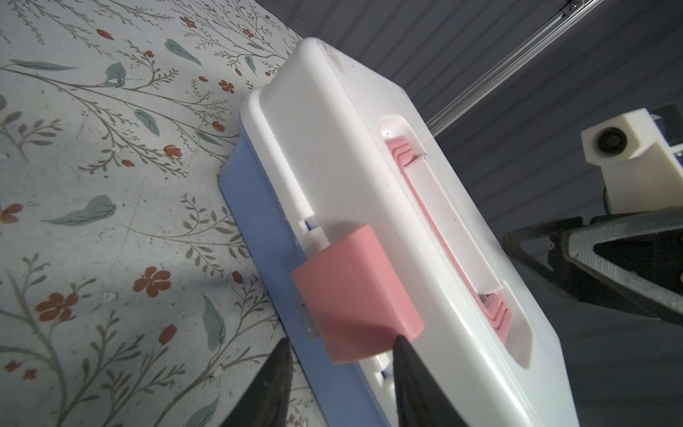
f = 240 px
Query: Let me know the depth of the spot at (98, 216). A rough figure will do.
Result: 5 in
Query: Work out which of the spot at (625, 133) and the spot at (448, 314) is closer to the camera.
Result: the spot at (448, 314)
Query: What depth would a depth sensor at the camera report for the spot at (338, 257)? A rough figure will do.
Result: 4 in
